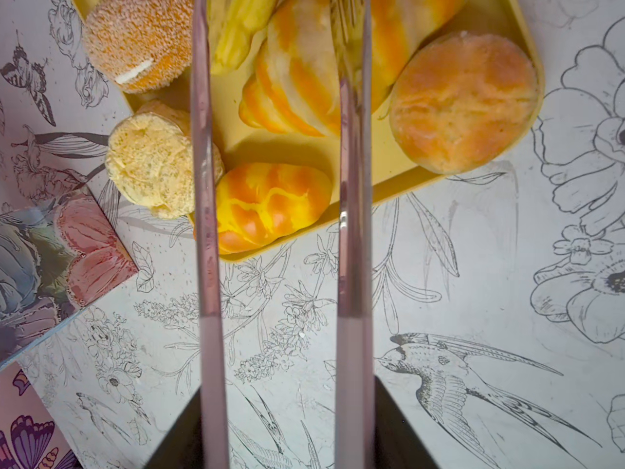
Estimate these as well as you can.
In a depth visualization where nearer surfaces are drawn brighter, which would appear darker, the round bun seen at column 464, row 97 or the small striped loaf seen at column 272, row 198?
the small striped loaf
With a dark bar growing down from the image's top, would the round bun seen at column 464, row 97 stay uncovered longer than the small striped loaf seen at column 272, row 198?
no
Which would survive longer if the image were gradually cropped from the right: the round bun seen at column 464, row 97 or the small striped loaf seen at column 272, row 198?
the small striped loaf
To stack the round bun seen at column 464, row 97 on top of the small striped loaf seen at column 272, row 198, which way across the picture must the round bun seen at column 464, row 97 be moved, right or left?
left
